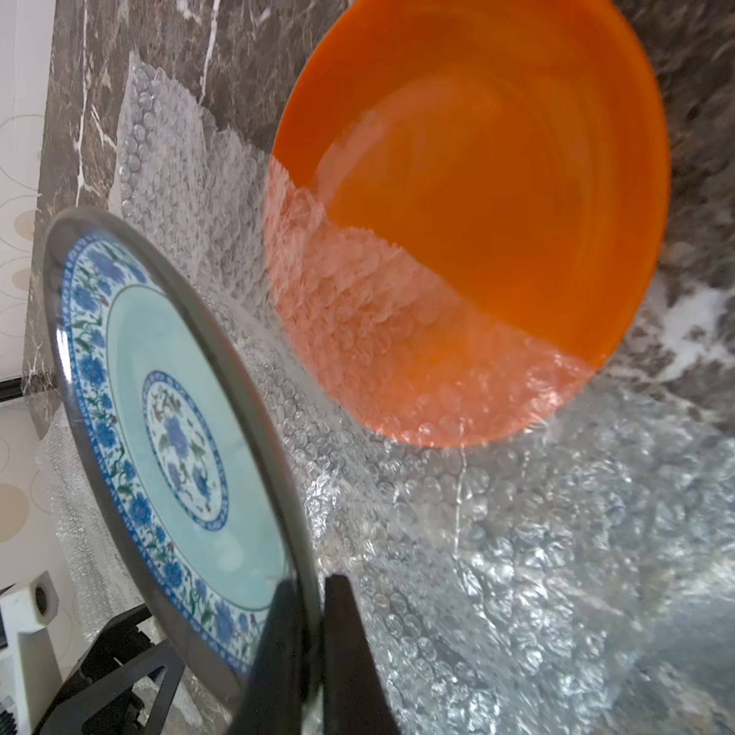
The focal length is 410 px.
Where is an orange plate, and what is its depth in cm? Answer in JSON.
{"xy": [492, 158], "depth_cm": 13.5}
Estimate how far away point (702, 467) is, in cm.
12.0
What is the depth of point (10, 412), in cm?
85.3
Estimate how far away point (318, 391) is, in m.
0.227
